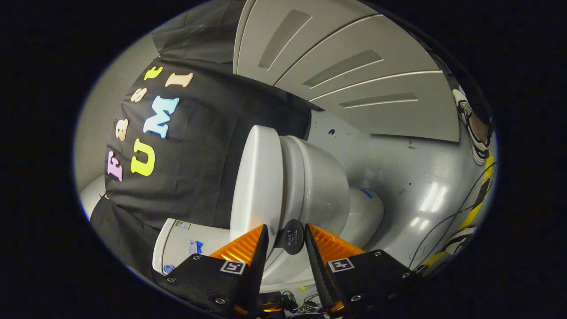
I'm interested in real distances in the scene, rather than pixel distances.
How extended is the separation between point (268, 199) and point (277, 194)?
0.011 metres

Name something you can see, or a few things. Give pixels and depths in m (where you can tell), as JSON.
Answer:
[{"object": "grey panelled wall", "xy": [354, 67]}, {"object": "black cloth wall", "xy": [199, 155], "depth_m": 0.873}, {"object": "white tank", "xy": [186, 247], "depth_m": 0.285}, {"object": "glossy grey floor", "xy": [420, 177]}]

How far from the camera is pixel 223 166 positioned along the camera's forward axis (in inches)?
36.82

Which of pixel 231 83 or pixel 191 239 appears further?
pixel 231 83

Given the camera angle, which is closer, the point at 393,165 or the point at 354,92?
the point at 354,92

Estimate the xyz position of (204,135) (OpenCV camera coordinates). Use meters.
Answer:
(-0.565, -0.237, 0.859)

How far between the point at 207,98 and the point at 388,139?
1.085 metres

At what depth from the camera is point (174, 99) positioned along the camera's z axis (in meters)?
0.732

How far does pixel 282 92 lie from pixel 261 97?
163 mm

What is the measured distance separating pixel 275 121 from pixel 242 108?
256 millimetres

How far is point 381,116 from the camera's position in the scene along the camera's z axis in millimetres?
260

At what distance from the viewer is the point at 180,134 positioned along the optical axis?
80.6 centimetres

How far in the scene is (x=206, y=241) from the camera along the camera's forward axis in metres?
0.356

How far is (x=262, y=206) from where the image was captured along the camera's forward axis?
141 millimetres

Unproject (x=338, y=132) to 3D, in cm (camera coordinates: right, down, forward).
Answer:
(22.6, -16.7, 60.2)

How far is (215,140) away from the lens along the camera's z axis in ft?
2.908

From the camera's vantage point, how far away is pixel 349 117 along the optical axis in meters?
0.352

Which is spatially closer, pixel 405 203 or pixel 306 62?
pixel 306 62
